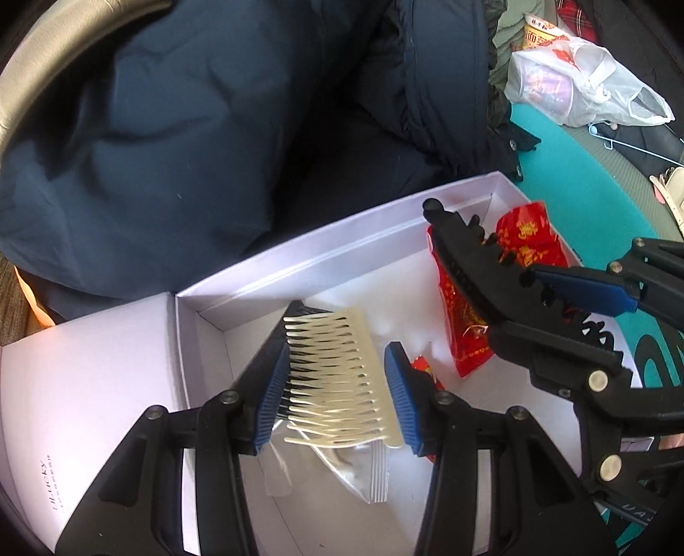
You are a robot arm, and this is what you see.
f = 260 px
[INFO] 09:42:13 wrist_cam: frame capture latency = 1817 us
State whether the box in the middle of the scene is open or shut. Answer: Open
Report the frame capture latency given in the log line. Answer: 1817 us
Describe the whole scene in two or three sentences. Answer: Black gripper fingers with blue pads are positioned around a cream-coloured toothed item in a white box, which also holds shiny red packets. A second black toothed item is held by another gripper on the right. Dark padded fabric lies behind the box, and a white plastic bag sits on a cluttered surface at the top right.
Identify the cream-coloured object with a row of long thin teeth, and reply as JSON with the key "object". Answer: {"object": "hair comb"}
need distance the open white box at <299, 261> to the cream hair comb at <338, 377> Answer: The distance is about 2.8 inches.
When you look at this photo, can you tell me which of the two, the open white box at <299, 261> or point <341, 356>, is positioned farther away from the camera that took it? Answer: My answer is the open white box at <299, 261>.
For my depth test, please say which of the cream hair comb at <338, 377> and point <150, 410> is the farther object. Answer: The more distant is the cream hair comb at <338, 377>.
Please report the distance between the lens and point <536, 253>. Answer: Maybe 5.1 inches.
